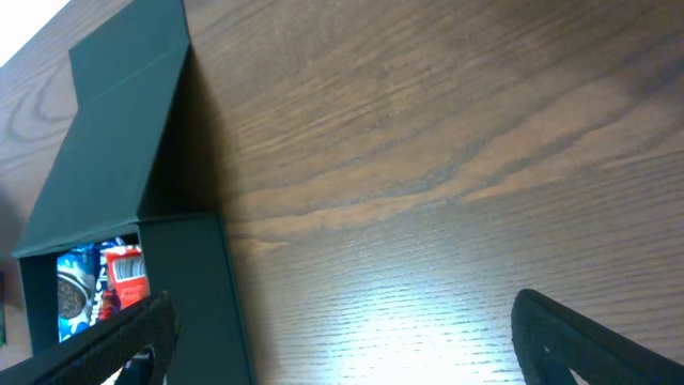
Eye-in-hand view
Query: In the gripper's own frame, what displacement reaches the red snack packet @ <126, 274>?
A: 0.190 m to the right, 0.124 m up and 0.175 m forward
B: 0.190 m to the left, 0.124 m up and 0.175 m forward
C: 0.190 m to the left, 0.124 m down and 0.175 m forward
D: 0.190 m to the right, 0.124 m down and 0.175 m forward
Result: C: 0.190 m to the left, 0.124 m down and 0.175 m forward
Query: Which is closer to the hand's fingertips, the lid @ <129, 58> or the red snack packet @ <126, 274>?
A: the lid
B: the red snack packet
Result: B: the red snack packet
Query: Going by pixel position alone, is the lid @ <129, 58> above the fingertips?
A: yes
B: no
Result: A: yes
